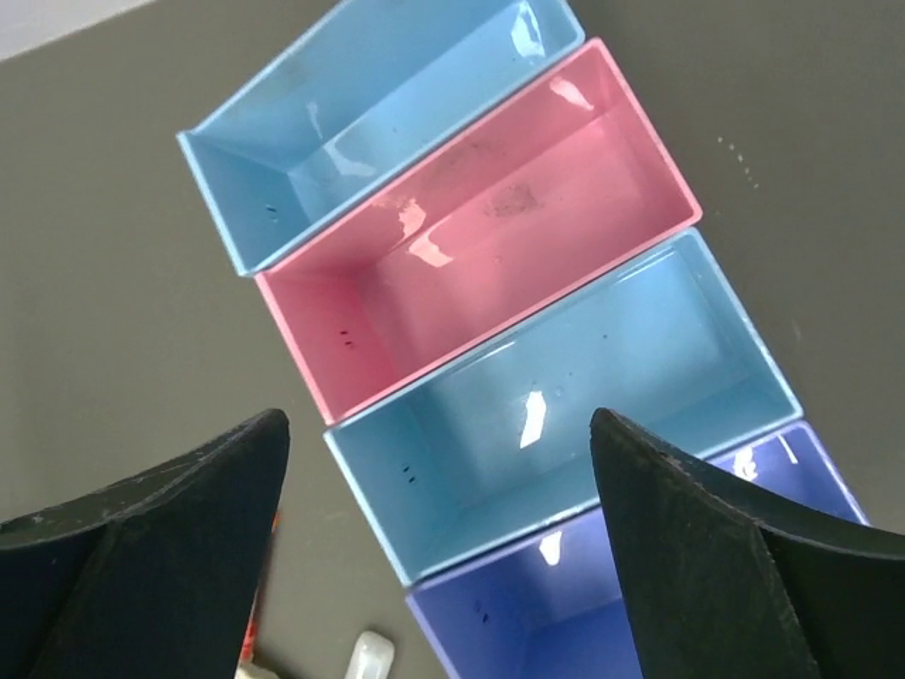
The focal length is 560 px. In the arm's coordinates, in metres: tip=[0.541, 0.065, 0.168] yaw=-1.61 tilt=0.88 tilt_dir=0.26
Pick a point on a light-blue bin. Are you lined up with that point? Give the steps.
Light-blue bin: at (388, 77)
Where the gripper would land if lowered vertically: (532, 374)
Error right in the image ~ -0.071 m
Error up in the image ~ 0.148 m
Image right, in the arm's axes = (cos(yaw), sin(yaw)) = (cos(-1.61), sin(-1.61)) = (-0.039, -0.999)
Image up, in the arm's axes = (-sin(yaw), cos(yaw)) = (0.999, -0.039)
Move = error right * image right + error up * image up = -0.071 * (-0.039, -0.999) + 0.148 * (0.999, -0.039) = (0.151, 0.065) m
Goal = tip + move = (0.541, 0.065) + (0.151, 0.065) = (0.692, 0.130) m
Length of the move = sqrt(0.151**2 + 0.065**2) = 0.164 m
Lined up (within 0.02 m)? 0.164 >= 0.02, so no
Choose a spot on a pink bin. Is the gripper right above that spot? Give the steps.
Pink bin: at (560, 184)
Where the gripper would land if lowered vertically: (532, 374)
Error right in the image ~ 0.013 m
Error up in the image ~ 0.093 m
Image right, in the arm's axes = (cos(yaw), sin(yaw)) = (cos(-1.61), sin(-1.61)) = (-0.039, -0.999)
Image up, in the arm's axes = (-sin(yaw), cos(yaw)) = (0.999, -0.039)
Move = error right * image right + error up * image up = 0.013 * (-0.039, -0.999) + 0.093 * (0.999, -0.039) = (0.092, -0.017) m
Goal = tip + move = (0.541, 0.065) + (0.092, -0.017) = (0.633, 0.048) m
Length of the move = sqrt(0.092**2 + (-0.017)**2) = 0.094 m
Lined up (within 0.02 m)? 0.094 >= 0.02, so no
